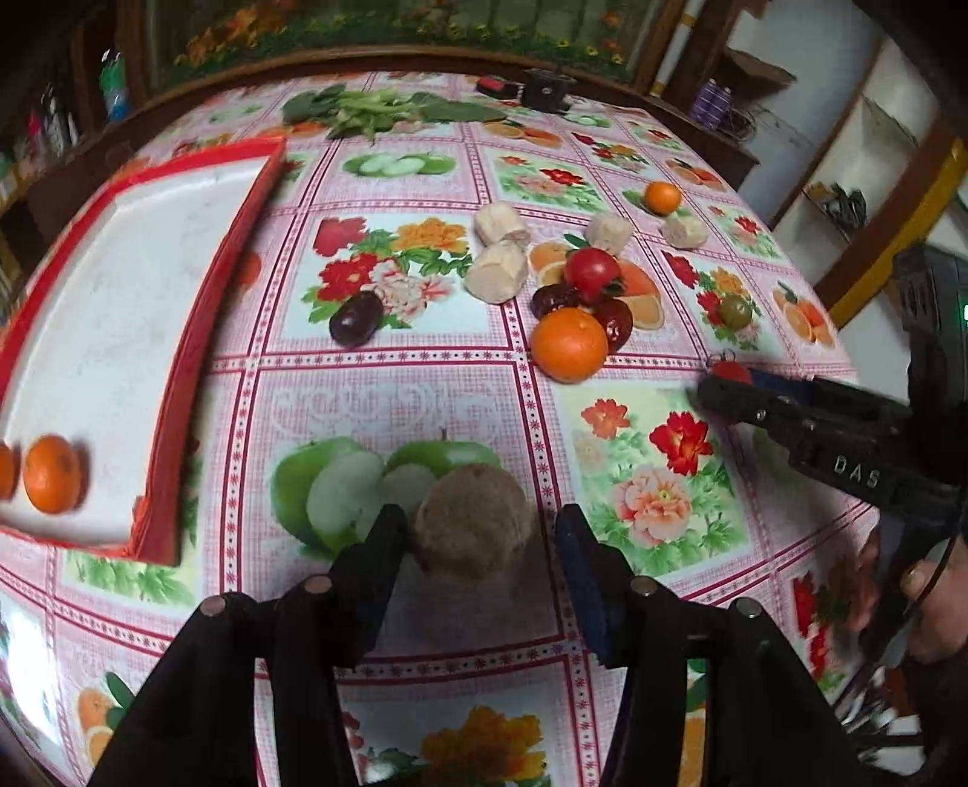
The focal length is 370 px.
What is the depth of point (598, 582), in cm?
7.9
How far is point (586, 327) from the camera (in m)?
0.15
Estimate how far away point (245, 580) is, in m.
0.10
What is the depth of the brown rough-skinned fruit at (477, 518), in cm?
11.4
